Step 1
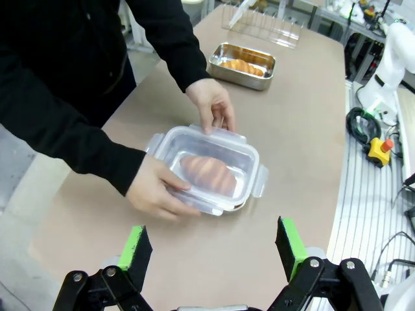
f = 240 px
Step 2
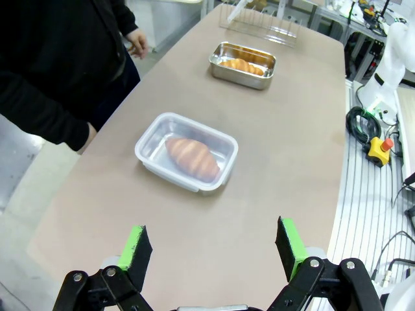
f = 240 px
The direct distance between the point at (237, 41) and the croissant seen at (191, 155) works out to 528 mm.
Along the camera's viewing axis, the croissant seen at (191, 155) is 472 mm out.
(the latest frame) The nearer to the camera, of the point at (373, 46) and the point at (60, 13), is the point at (60, 13).
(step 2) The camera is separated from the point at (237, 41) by 769 mm.
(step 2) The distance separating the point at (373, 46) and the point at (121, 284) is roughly 2381 mm.
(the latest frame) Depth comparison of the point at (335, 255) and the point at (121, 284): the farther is the point at (335, 255).
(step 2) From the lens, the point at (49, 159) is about 1519 mm away.
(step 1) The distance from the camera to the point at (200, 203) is 409 mm.
